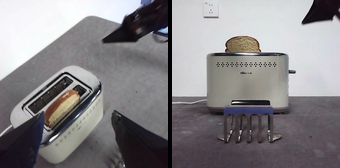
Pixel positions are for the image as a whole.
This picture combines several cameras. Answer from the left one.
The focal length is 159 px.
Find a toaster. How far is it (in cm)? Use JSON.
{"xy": [68, 133], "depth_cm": 39.8}
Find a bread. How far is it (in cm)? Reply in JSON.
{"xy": [62, 106], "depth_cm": 37.4}
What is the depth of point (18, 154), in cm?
8.7
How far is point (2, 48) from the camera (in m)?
0.704
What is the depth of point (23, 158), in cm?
9.3
